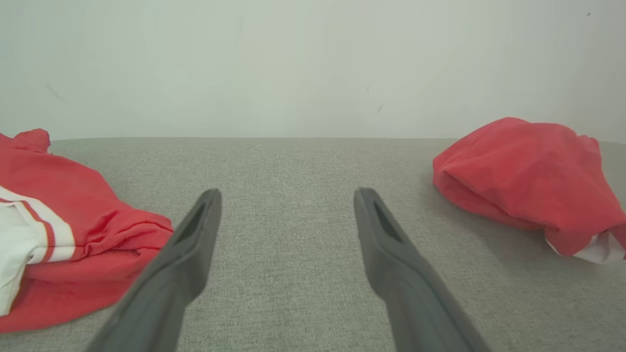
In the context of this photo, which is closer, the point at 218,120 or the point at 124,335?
the point at 124,335

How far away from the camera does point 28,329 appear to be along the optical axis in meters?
0.181

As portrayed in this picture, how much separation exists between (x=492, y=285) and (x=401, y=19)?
1.674 feet

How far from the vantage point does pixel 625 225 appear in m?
0.235

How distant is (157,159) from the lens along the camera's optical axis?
38.7 centimetres

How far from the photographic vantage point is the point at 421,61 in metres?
0.655

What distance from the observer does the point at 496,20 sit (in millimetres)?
643

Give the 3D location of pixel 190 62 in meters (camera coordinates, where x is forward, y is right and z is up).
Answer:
(0.574, -0.217, 0.202)

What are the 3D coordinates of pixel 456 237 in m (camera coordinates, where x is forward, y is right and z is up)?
(0.298, 0.127, -0.055)

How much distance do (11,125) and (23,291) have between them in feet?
1.846

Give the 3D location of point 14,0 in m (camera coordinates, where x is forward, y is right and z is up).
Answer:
(0.476, -0.475, 0.284)

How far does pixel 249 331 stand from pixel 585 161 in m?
0.282

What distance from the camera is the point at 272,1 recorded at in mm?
558

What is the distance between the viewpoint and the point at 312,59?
615mm

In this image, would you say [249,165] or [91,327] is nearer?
[91,327]

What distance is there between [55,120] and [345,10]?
0.565 m

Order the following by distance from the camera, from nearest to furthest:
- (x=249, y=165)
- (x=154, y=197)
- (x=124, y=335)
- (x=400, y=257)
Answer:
(x=124, y=335) < (x=400, y=257) < (x=154, y=197) < (x=249, y=165)

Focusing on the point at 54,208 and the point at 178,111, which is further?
the point at 178,111

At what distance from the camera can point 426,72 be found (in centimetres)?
66.7

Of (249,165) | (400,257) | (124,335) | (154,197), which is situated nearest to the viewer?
(124,335)

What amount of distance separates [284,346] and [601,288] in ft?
0.832

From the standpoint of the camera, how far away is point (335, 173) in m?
0.381

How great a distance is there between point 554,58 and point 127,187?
81.4 cm
